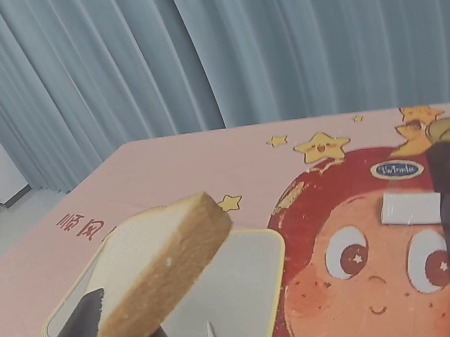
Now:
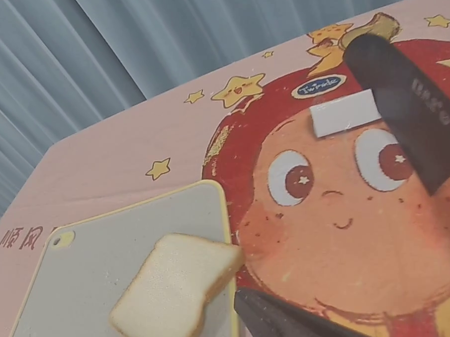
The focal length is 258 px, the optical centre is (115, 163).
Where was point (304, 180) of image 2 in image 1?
[358, 259]
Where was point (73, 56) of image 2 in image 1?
[162, 61]
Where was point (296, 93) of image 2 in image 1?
[374, 171]
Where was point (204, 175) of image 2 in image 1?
[270, 224]
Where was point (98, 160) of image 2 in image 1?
[170, 175]
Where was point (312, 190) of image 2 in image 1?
[361, 271]
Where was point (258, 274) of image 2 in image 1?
[294, 330]
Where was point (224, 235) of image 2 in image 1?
[275, 287]
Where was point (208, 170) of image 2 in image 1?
[275, 221]
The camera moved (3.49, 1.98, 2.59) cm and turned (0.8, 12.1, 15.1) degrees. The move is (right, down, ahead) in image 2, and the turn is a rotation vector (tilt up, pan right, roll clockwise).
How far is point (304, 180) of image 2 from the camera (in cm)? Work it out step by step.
Match in image 1: (358, 259)
Lens distortion: too large to triangulate
Depth ≈ 18.5 cm
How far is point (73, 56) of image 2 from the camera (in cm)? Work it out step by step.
Match in image 1: (162, 61)
Lens distortion: too large to triangulate
Depth ≈ 103.7 cm
